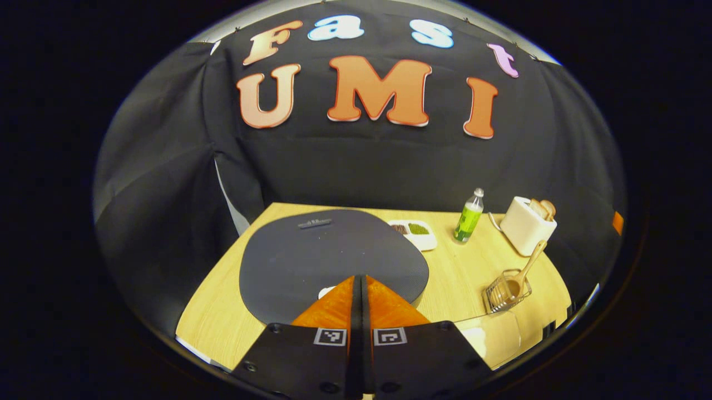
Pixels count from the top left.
**For this image, is the camera closer to the spot at pixel <319, 228> or not, when compared with the spot at pixel <386, 206>? Return a boolean.**
true

**Figure out whether the spot at pixel <409, 157> or the spot at pixel <236, 258> is nearer the camera.**
the spot at pixel <236, 258>

**Estimate how far from the lens the spot at pixel <369, 235> is. Use centimeters.**
about 25 cm

**Could you estimate how far the spot at pixel <474, 94> is from the camera (centimeters)?**
about 45 cm

**the depth at the spot at pixel <356, 256> (centimeters)?**
about 21 cm

**Measure how far the spot at pixel <369, 235> and the spot at pixel <474, 94> are from each other. Use centimeters.**
about 71 cm

**I need the actual distance from the spot at pixel <356, 256> to the spot at pixel <386, 206>, not the on-screen one. Use centimeters.**
about 58 cm

